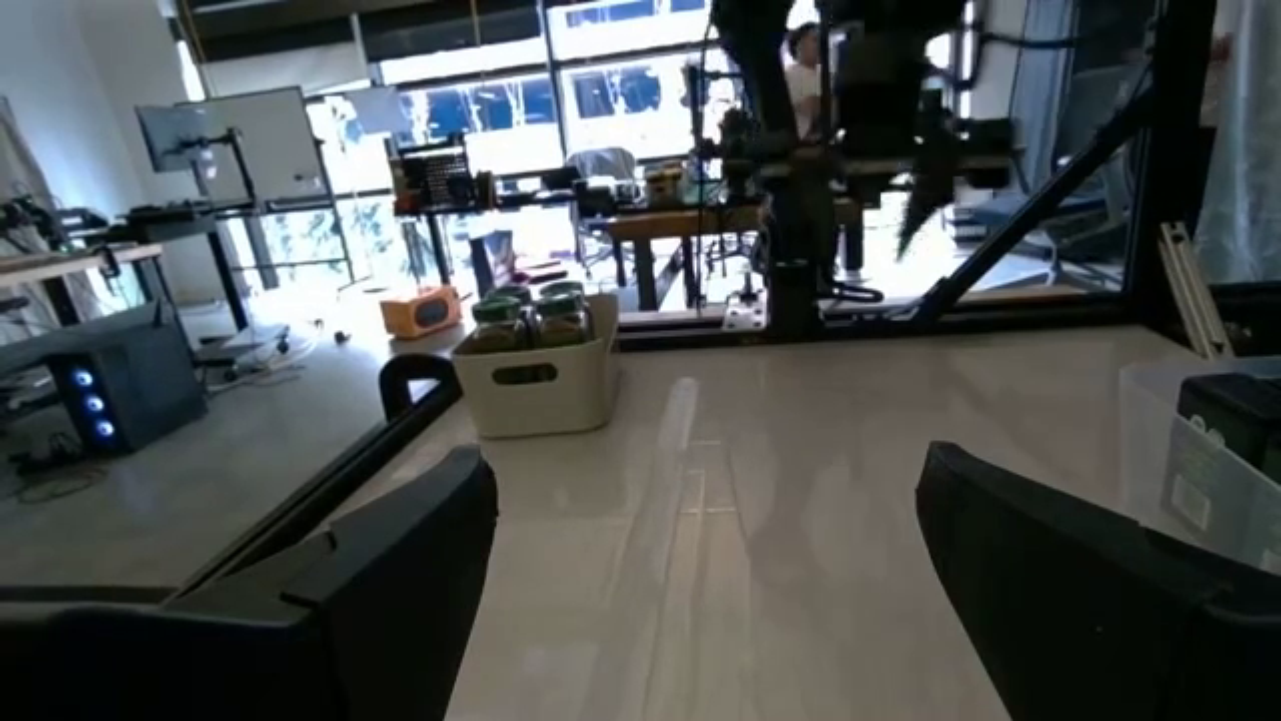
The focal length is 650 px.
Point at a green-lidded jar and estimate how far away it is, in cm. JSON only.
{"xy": [563, 309], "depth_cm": 68.4}
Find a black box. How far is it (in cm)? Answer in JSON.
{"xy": [131, 391], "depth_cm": 284.4}
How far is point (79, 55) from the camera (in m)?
3.723
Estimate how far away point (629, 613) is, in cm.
38.3
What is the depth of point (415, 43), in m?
3.857
